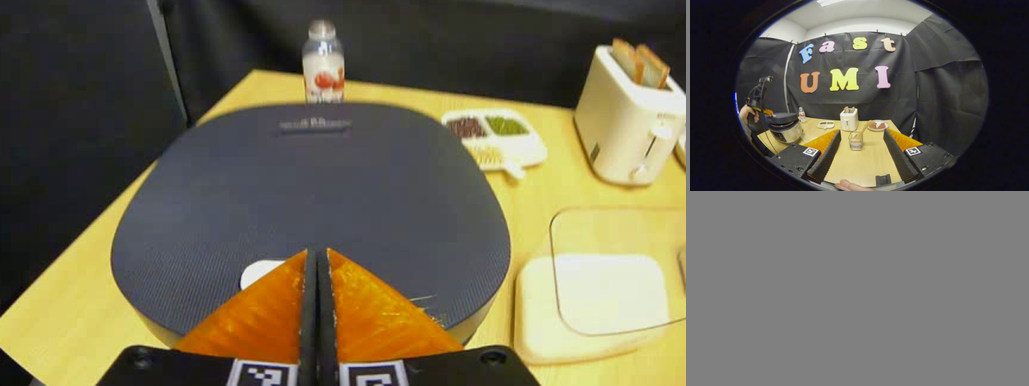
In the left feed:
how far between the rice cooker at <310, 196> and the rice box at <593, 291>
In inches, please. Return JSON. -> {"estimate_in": 12.5}
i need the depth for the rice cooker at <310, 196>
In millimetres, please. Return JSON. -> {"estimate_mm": 232}
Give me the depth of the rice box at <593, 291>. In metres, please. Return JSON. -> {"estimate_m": 0.322}
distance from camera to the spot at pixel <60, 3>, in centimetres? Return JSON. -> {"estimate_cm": 52.6}
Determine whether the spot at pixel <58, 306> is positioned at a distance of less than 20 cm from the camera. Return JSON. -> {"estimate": false}
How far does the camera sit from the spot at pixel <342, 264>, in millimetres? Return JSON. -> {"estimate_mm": 144}
